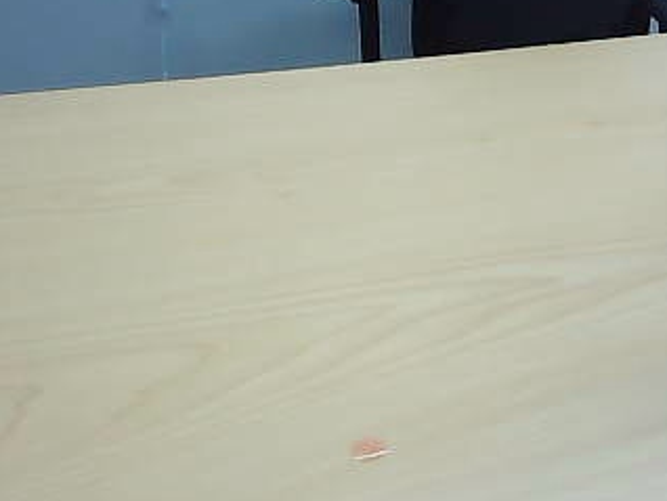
Nearer to camera: the spot at pixel (334, 101), or the spot at pixel (147, 495)?
Answer:
The spot at pixel (147, 495).
For my depth test, please say which of the spot at pixel (303, 162) and the spot at pixel (407, 365) is the farther object.
Answer:
The spot at pixel (303, 162).
Give the depth of the spot at pixel (303, 445) relative to the camera. Answer in centimeters. Round it.
Answer:
Roughly 36cm.
What depth does the camera see the spot at pixel (11, 214) at, in centimeters? Round it.
Answer:
Roughly 54cm.
what depth is the spot at pixel (592, 317) at
Answer in centimeters. Round it.
Answer:
Roughly 46cm.
Distance between the spot at pixel (303, 162) and the spot at pixel (147, 495) please
Answer in centimeters. Round it.
Answer:
Roughly 32cm.
Using depth, how far is the spot at pixel (334, 101) from the spot at pixel (11, 214), in centimeters? Round it.
Answer:
Roughly 28cm.
How far would I have to move to get from the spot at pixel (303, 445) to the spot at pixel (592, 317) in a straight line, in centimeters? Round it.
Answer:
Roughly 17cm.
